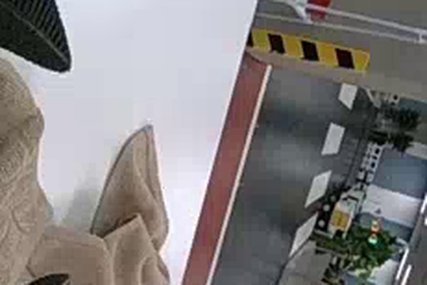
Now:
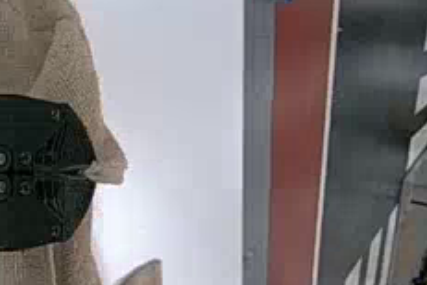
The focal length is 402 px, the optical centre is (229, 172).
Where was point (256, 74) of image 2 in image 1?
hidden
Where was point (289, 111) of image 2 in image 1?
hidden
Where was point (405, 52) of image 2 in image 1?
[306, 152]
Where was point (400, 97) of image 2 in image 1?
[295, 189]
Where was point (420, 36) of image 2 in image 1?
[320, 141]
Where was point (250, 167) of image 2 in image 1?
hidden
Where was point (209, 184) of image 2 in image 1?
out of view
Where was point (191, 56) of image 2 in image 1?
[174, 192]
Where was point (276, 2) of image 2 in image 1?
hidden
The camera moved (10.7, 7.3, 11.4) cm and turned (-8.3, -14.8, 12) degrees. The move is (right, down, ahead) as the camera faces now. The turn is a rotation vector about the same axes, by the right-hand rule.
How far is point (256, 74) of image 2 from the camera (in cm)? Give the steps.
Match in image 1: hidden, so can't triangulate
Estimated depth: about 210.3 cm
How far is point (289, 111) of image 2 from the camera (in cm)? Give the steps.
Match in image 1: hidden, so can't triangulate
Estimated depth: about 252.5 cm
